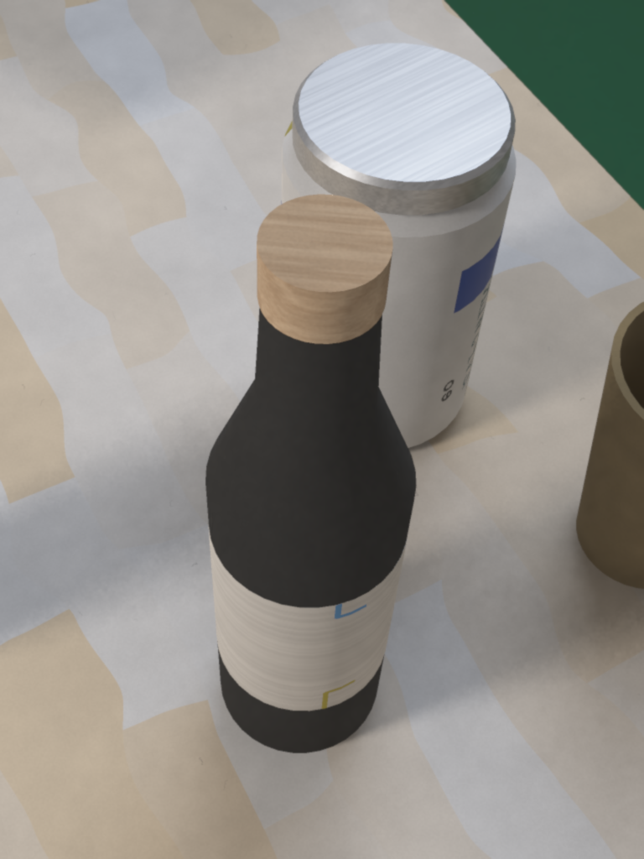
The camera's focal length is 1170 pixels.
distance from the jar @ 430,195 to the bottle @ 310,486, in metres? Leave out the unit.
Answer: 0.132
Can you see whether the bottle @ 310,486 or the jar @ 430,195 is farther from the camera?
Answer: jar
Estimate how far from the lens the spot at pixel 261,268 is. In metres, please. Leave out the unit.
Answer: 0.256
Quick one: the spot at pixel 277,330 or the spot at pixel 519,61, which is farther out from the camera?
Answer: spot at pixel 519,61
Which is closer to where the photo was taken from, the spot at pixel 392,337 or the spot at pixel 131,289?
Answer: spot at pixel 392,337
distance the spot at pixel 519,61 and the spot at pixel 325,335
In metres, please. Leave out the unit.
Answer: 1.891
